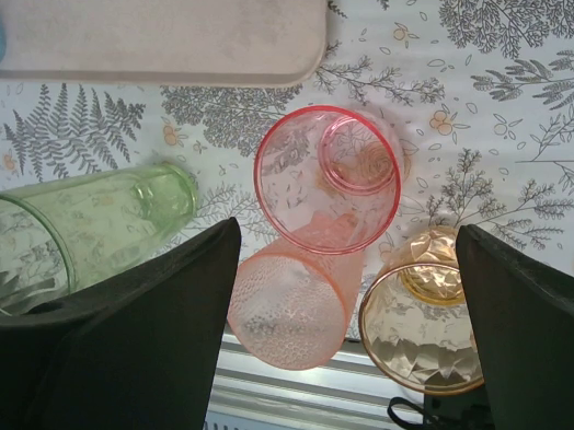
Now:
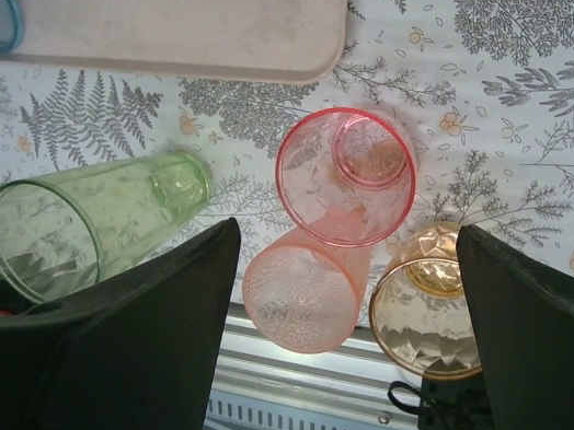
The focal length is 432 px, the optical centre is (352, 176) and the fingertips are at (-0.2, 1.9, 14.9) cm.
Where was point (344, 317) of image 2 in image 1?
[335, 330]
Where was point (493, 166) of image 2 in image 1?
[487, 165]
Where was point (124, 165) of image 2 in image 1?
[102, 178]
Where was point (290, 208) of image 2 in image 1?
[272, 216]
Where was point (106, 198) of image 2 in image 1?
[82, 211]
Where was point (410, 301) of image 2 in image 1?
[406, 311]
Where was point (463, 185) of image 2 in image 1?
[457, 186]
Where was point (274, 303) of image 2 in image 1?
[261, 317]
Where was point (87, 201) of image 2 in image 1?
[58, 215]
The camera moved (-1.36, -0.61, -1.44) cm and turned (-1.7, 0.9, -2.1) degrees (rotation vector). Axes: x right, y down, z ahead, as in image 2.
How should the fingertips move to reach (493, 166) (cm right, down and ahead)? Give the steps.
In image 1: (487, 165)
Lens distortion: small
Corrected for the turn = (487, 165) rotated by (1.7, -0.9, 2.1) degrees = (480, 157)
Disparity in x = 480 - 493 = -13 px
Pixels from centre = 480 - 352 = 128 px
Depth = (focal length * move right - pixels from centre * move ahead) / disparity = (432 * (-1.36) - 128 * (-1.44)) / (-13) = (-587.52 - (-184.32)) / (-13) = -403.2 / (-13) = 31.0 cm
Right of the camera = (x - centre x) * depth / focal length = (493 - 352) * 31.0 / 432 = 10.1 cm
Down from the camera = (y - centre y) * depth / focal length = (166 - 176) * 31.0 / 432 = -0.7 cm
From the fingertips = (right, down, depth) - fingertips = (10.1, -0.7, 31.0) - (-0.2, 1.9, 14.9) = (10.3, -2.6, 16.1) cm
Would the fingertips close on that exact spot? no
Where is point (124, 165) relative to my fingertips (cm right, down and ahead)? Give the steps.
In image 1: (102, 178)
Lens distortion: small
Corrected for the turn = (102, 178) rotated by (1.7, -0.9, 2.1) degrees = (93, 156)
Disparity in x = 93 - 124 = -31 px
Pixels from centre = 93 - 352 = -259 px
Depth = (focal length * move right - pixels from centre * move ahead) / disparity = (432 * (-1.36) - (-259) * (-1.44)) / (-31) = (-587.52 - 372.96) / (-31) = -960.48 / (-31) = 31.0 cm
Right of the camera = (x - centre x) * depth / focal length = (124 - 352) * 31.0 / 432 = -16.4 cm
Down from the camera = (y - centre y) * depth / focal length = (165 - 176) * 31.0 / 432 = -0.8 cm
From the fingertips = (right, down, depth) - fingertips = (-16.4, -0.8, 31.0) - (-0.2, 1.9, 14.9) = (-16.2, -2.7, 16.1) cm
Would the fingertips close on that exact spot? no
